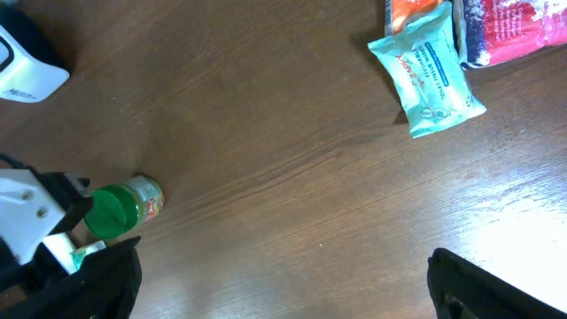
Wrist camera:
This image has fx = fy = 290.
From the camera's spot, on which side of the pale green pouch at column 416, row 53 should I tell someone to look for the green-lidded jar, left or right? left
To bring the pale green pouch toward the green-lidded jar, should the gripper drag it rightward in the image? no
